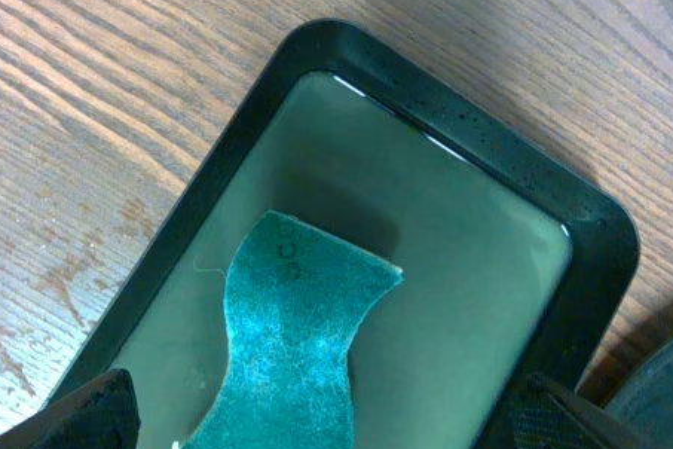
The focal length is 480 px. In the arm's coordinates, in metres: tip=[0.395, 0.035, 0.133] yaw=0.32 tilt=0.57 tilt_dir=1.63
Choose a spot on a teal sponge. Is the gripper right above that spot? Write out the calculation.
Teal sponge: pixel (294, 360)
Going straight down, the gripper lands at: (283, 330)
Error right in the image ≈ 0.005 m
Error up in the image ≈ -0.012 m
Image right, in the arm's axes = (cos(yaw), sin(yaw)) = (cos(0.32), sin(0.32)) = (0.949, 0.315)
Image up, in the arm's axes = (-sin(yaw), cos(yaw)) = (-0.315, 0.949)
Move = error right * image right + error up * image up = 0.005 * (0.949, 0.315) + (-0.012) * (-0.315, 0.949) = (0.009, -0.010) m
Target = tip + move = (0.395, 0.035) + (0.009, -0.010) = (0.404, 0.025) m
Length of the move = sqrt(0.009^2 + (-0.010)^2) = 0.013 m
Lined up (within 0.02 m)? 0.013 < 0.02, so yes
